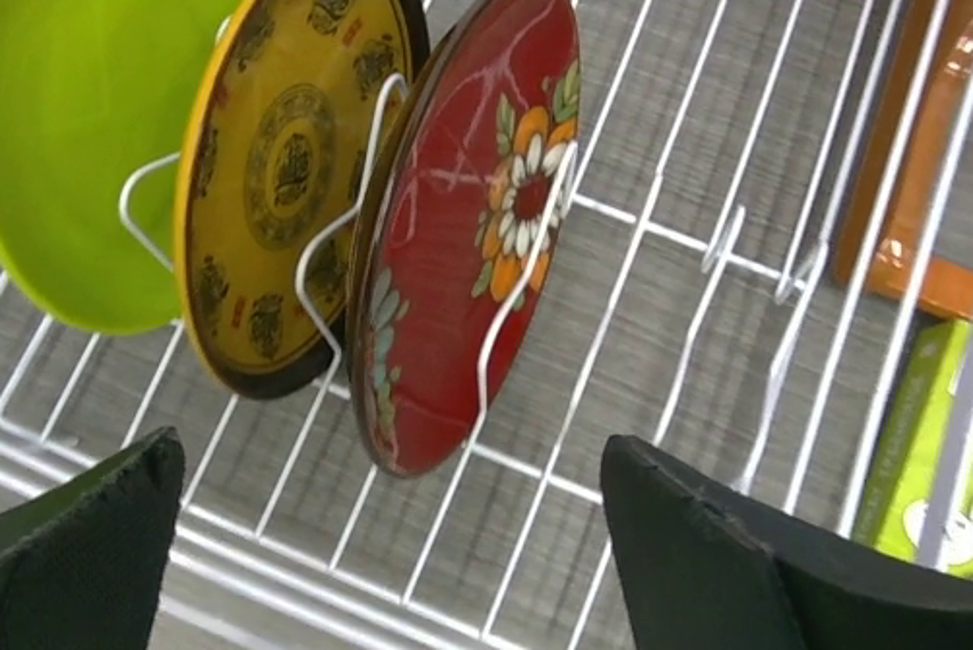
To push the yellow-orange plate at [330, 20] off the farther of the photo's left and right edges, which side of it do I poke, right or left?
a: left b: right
a
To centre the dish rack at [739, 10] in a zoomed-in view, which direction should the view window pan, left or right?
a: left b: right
b
